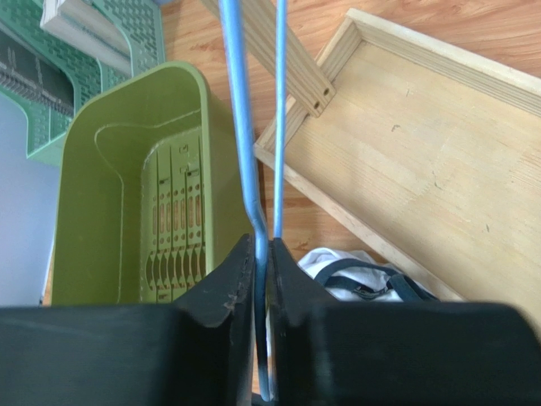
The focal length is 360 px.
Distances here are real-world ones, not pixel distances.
| spatial distance point (324, 38) to point (376, 128) | 18 centimeters. |
| measured depth of point (142, 76) | 48 centimeters. |
| point (271, 52) depth (from camera) | 39 centimeters. |
| point (376, 128) observed depth | 48 centimeters. |
| farther from camera (point (312, 85) vs point (53, 88)) | Point (53, 88). |
| distance from point (53, 88) to point (271, 52) | 49 centimeters. |
| viewer distance to point (323, 135) | 52 centimeters. |
